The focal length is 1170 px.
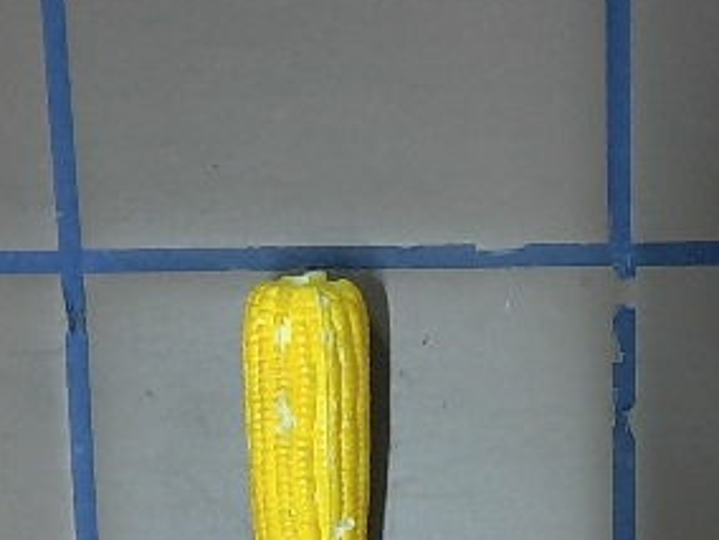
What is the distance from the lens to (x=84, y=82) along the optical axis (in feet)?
1.73

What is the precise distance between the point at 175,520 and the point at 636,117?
0.27 metres

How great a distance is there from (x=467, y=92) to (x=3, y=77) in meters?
0.20

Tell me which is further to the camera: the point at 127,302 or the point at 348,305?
the point at 127,302

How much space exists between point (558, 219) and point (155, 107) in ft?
0.58

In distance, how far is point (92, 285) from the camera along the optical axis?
0.53 meters

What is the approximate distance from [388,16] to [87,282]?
172mm

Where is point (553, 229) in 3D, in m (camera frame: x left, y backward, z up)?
(-0.082, -0.497, 0.018)

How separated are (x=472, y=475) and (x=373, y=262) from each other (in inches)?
4.00

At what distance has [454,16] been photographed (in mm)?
501

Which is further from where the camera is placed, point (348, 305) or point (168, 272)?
point (168, 272)

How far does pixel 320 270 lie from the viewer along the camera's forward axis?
512 mm

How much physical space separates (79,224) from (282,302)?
0.362 ft

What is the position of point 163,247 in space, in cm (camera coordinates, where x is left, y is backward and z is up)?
(8.3, -52.4, 0.9)

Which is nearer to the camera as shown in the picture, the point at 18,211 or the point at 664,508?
the point at 664,508

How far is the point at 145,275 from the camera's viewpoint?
525mm

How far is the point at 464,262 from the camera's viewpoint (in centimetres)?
50.3

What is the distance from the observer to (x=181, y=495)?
0.53 metres

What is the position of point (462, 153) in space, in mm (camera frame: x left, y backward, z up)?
(-44, -502, 49)

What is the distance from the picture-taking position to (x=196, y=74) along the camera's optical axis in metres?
0.52

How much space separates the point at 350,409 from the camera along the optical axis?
18.79 inches
